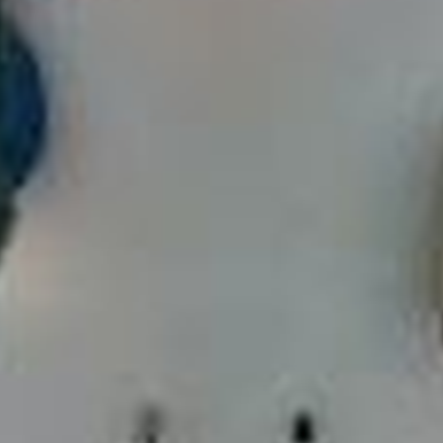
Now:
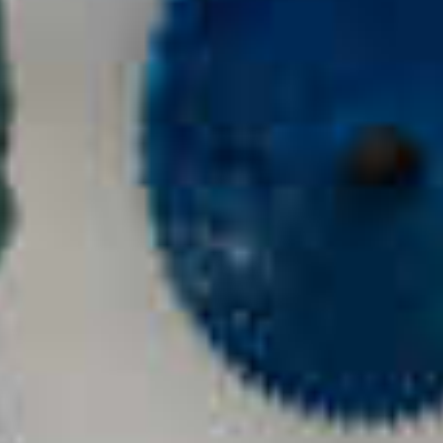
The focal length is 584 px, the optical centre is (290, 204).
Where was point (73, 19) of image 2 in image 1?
out of view
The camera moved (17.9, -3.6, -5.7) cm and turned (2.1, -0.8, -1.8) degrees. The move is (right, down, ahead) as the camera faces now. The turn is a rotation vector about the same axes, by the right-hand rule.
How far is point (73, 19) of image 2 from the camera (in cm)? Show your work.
In image 1: out of view, so can't triangulate
Depth by eye ≈ 26.4 cm
